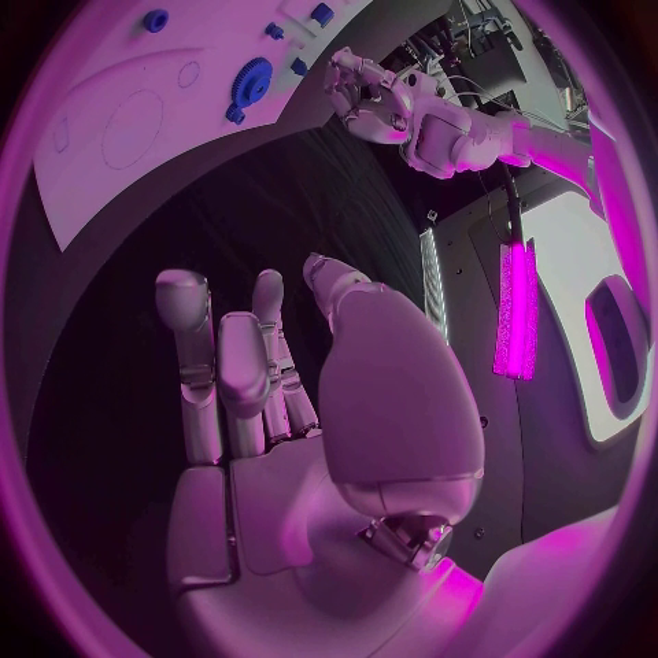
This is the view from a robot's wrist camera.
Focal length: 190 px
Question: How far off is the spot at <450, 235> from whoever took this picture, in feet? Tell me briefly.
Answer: The depth of the spot at <450, 235> is 6.9 feet.

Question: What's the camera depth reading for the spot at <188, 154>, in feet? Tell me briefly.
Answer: The depth of the spot at <188, 154> is 0.5 feet.

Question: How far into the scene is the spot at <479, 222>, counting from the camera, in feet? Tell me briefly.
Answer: From where the picture was taken, the spot at <479, 222> is about 5.6 feet away.

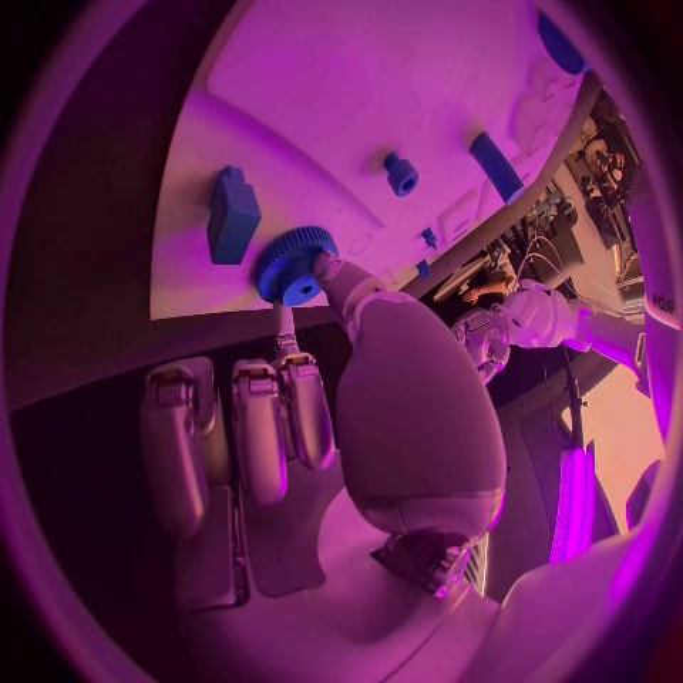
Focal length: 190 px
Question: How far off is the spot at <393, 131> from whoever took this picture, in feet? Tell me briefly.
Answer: The depth of the spot at <393, 131> is 0.2 feet.

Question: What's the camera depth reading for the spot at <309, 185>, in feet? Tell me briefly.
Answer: The depth of the spot at <309, 185> is 0.3 feet.

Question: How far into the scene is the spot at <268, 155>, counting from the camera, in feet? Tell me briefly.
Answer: From where the picture was taken, the spot at <268, 155> is about 0.2 feet away.

